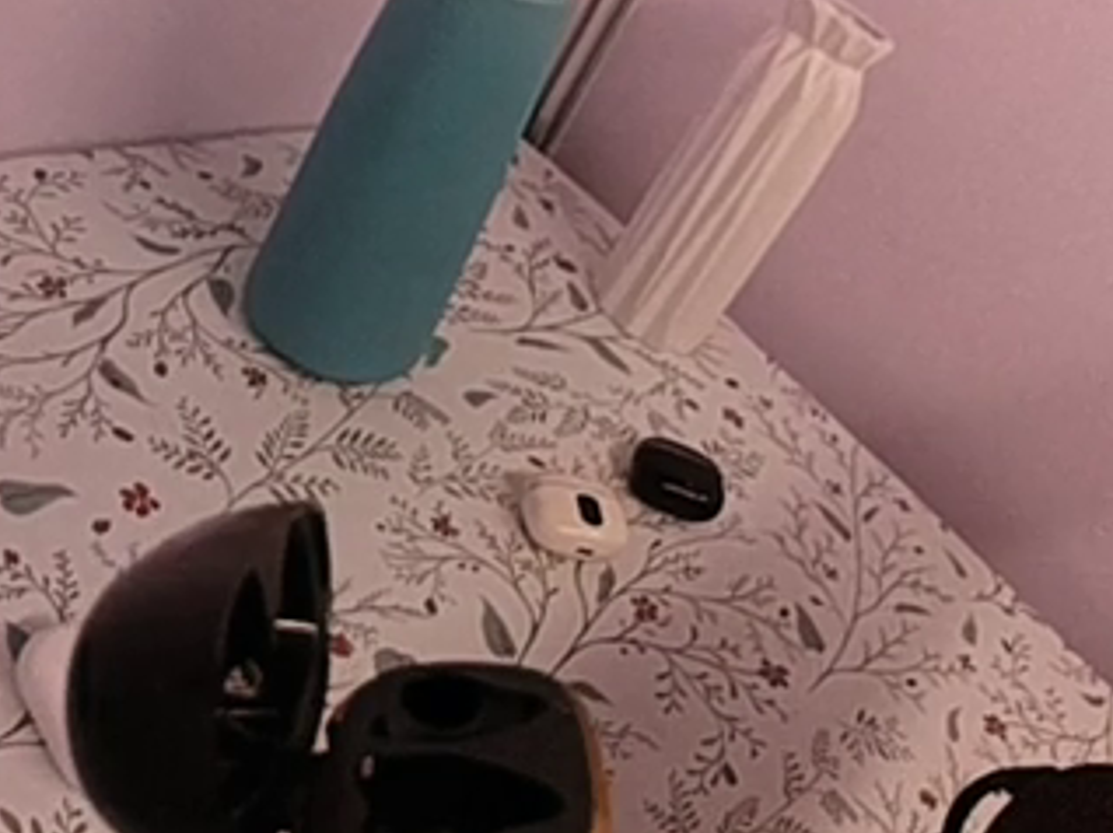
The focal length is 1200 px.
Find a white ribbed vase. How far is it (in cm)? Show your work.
Location: (719, 204)
Endpoints: (688, 133), (797, 209)
Size in the image = √((797 − 688)² + (209 − 133)²) = 133 px
Actual size ≈ 8.0 cm
Depth = focal length × actual size / size in the image = 1200 × 8.0 / 133 = 72.2 cm
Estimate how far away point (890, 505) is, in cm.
73.5
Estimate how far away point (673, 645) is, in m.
0.55
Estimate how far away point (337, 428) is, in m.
0.56
